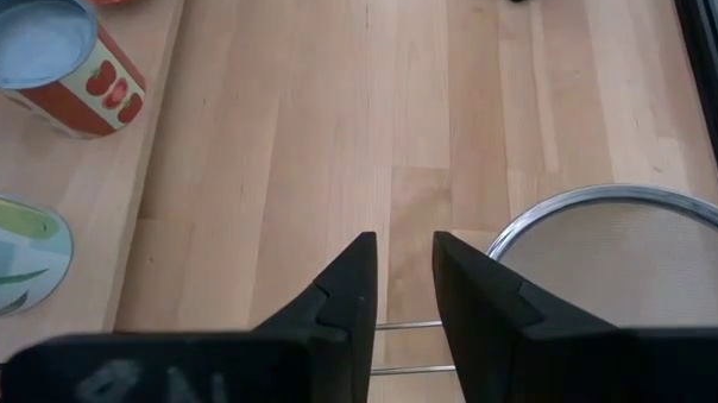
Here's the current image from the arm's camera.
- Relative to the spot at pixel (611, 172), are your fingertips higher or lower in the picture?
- lower
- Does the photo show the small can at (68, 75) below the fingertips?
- no
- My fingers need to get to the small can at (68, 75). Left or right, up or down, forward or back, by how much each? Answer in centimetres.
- 16.4 cm to the left / 4.2 cm up / 10.3 cm forward
